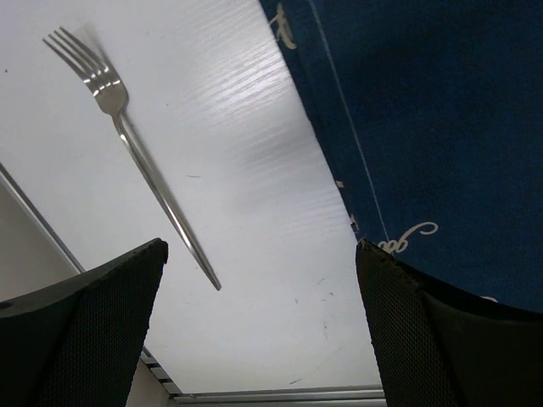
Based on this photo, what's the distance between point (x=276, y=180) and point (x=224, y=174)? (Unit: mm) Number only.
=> 39
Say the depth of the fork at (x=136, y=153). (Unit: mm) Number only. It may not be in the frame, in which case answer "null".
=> 248
